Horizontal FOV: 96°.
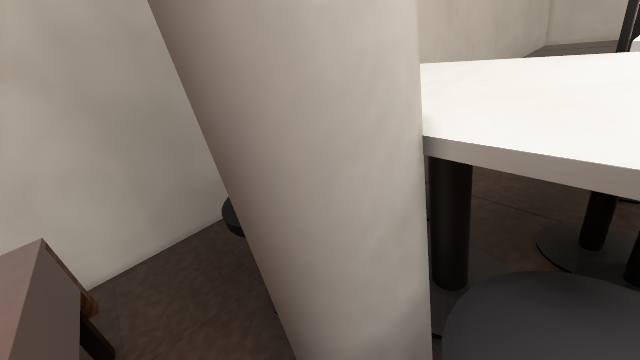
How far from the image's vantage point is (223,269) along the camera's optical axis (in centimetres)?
142.1

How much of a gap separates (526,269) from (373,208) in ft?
3.212

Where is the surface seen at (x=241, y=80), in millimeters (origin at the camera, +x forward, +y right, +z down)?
(345, -94, -119)

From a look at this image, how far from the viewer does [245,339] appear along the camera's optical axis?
105.9 centimetres

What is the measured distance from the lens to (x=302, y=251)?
0.466 meters

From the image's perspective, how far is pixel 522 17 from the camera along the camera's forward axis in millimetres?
3689

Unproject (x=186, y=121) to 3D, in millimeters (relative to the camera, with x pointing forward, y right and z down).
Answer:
(1577, -730, -320)

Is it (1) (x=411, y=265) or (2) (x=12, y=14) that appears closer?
(1) (x=411, y=265)

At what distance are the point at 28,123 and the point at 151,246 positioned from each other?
791 millimetres

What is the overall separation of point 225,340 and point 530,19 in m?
5.015

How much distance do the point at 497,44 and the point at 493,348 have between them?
4.053 meters

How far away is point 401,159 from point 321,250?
18.9 cm

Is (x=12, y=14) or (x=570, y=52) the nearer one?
(x=12, y=14)

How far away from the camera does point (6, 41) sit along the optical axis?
3.651 feet

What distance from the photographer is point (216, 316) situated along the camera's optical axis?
3.865ft

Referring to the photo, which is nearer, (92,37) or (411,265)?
(411,265)

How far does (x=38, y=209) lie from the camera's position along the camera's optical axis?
129.5cm

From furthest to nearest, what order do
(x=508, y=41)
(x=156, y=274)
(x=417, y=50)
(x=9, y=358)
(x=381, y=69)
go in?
(x=508, y=41), (x=156, y=274), (x=9, y=358), (x=417, y=50), (x=381, y=69)

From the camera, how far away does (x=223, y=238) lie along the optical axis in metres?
1.654

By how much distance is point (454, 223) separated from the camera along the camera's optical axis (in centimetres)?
86.6

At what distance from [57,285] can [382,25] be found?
1.141 meters

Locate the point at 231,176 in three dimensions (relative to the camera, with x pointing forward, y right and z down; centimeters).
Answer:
(45.2, -13.9, -0.5)

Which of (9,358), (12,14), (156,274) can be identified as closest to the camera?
(9,358)
